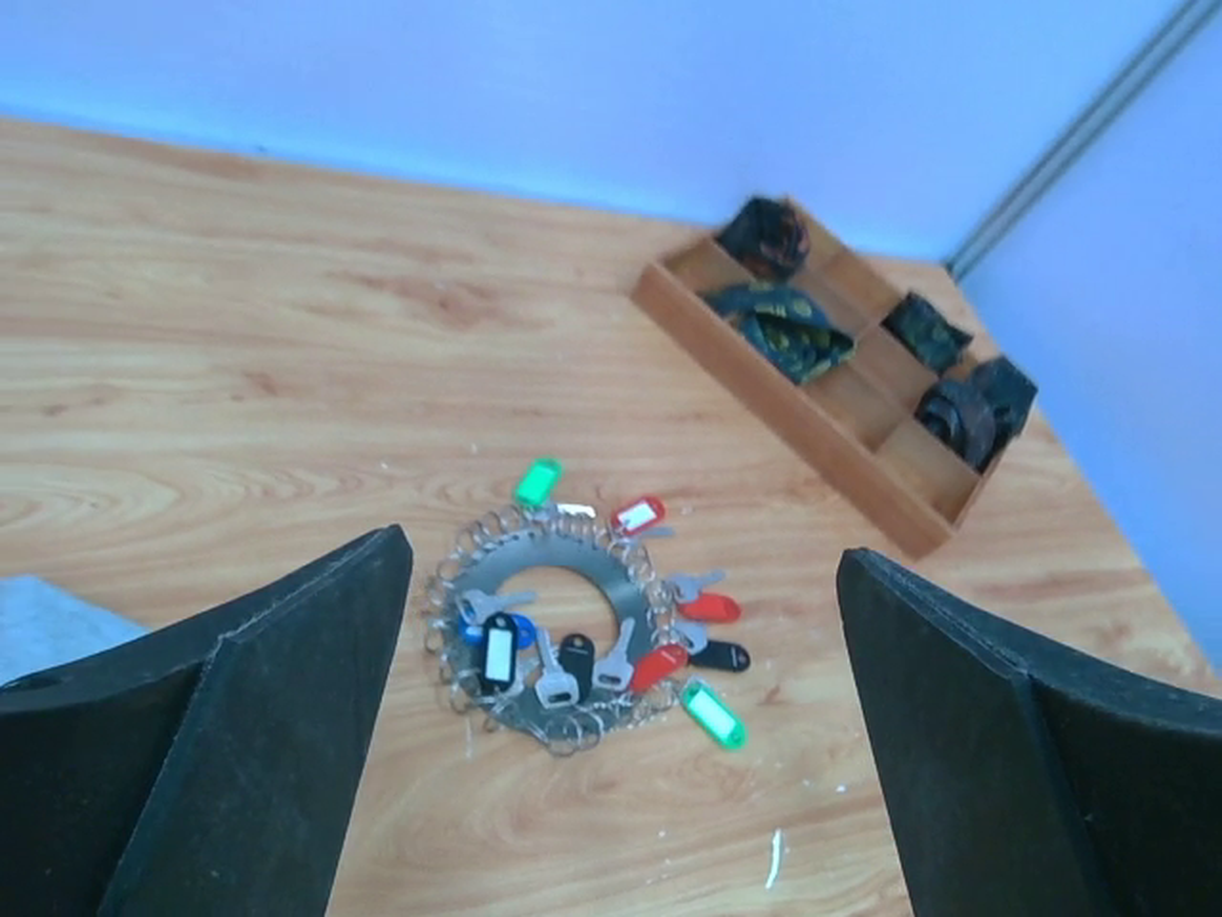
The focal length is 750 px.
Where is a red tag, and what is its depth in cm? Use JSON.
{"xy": [669, 658], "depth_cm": 47.7}
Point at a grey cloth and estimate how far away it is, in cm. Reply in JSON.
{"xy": [48, 629], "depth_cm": 35.3}
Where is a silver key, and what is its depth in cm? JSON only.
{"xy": [613, 669], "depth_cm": 46.6}
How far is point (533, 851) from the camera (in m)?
0.396
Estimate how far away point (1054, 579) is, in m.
0.695
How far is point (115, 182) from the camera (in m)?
0.547
